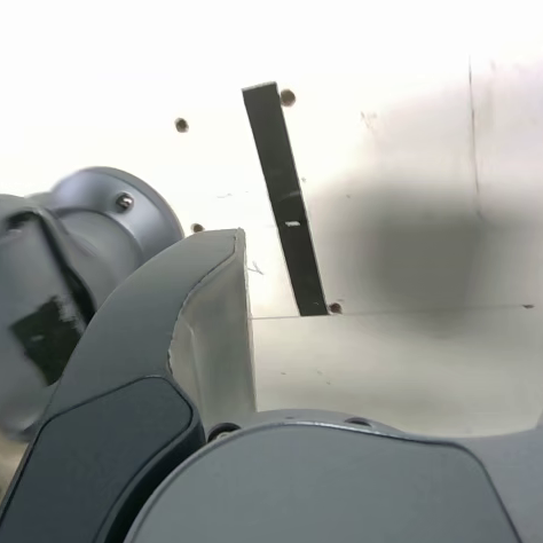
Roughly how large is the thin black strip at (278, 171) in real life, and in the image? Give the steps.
True size ≈ 14.8 cm
Edges: (259, 86), (312, 315)
Apparent size = sqrt((312 - 259)^2 + (315 - 86)^2) = 235 px
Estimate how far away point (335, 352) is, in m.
0.315
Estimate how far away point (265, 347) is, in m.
0.331
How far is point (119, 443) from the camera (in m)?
0.064
